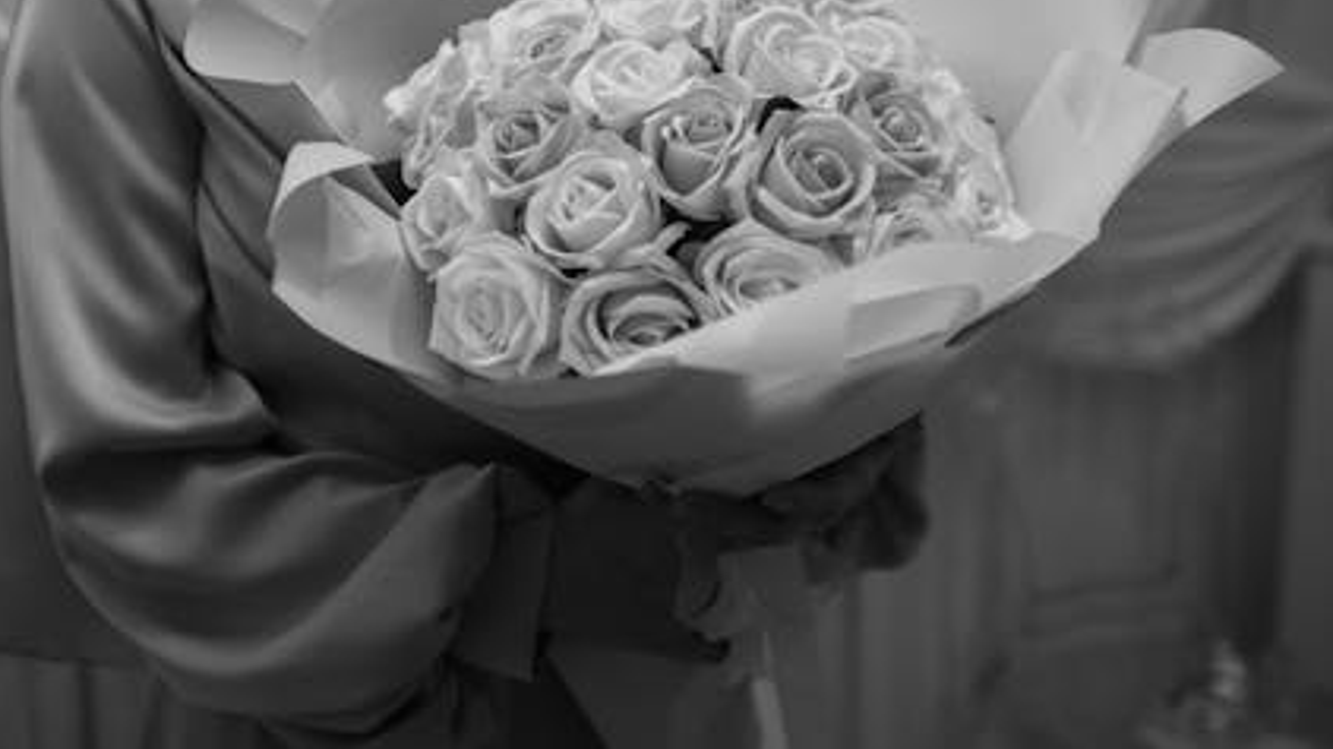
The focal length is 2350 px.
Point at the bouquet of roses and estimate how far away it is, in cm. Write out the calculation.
Position in the image: (709, 153)
Edge pixels: (273, 210), (1268, 77)
Apparent size = √((1268 − 273)² + (210 − 77)²) = 1004 px
Real size ≈ 48.1 cm
Distance from the camera = focal length × real size ÷ apparent size = 2350 × 48.1 ÷ 1004 = 112.6 cm
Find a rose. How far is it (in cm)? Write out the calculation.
Position in the image: (630, 314)
Edge pixels: (563, 339), (696, 289)
Apparent size = √((696 − 563)² + (339 − 289)²) = 142 px
Real size ≈ 6.5 cm
Distance from the camera = focal length × real size ÷ apparent size = 2350 × 6.5 ÷ 142 = 107.6 cm
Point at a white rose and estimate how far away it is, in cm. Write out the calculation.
Position in the image: (598, 210)
Edge pixels: (525, 229), (655, 194)
Apparent size = √((655 − 525)² + (229 − 194)²) = 135 px
Real size ≈ 6.2 cm
Distance from the camera = focal length × real size ÷ apparent size = 2350 × 6.2 ÷ 135 = 107.9 cm
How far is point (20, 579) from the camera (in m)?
1.354
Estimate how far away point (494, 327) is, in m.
1.081
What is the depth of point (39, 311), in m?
1.261
